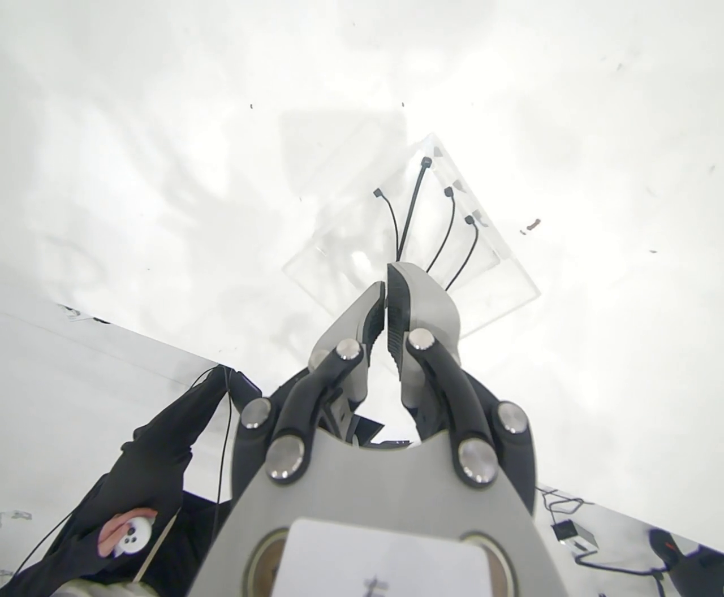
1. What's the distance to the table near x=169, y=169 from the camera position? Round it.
0.15 metres
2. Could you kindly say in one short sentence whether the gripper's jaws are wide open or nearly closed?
The gripper's jaws are nearly closed.
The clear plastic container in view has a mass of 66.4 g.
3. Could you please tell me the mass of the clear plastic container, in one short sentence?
The clear plastic container has a mass of 66.4 g.
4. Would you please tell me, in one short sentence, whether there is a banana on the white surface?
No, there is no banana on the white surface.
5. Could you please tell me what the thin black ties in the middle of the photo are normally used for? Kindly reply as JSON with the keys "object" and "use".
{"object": "cable ties", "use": "fastening or bundling things such as cables together"}
